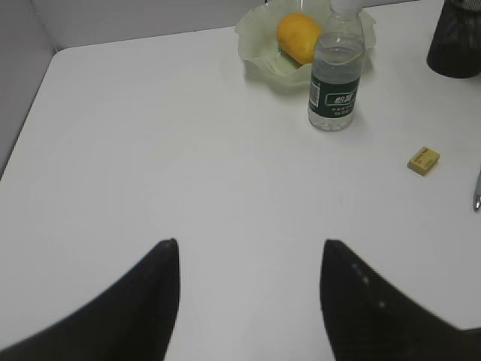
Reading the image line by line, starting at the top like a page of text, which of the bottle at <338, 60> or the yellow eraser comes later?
the yellow eraser
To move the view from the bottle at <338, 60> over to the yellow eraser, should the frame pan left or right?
right
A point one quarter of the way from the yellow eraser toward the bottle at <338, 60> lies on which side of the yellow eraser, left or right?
left
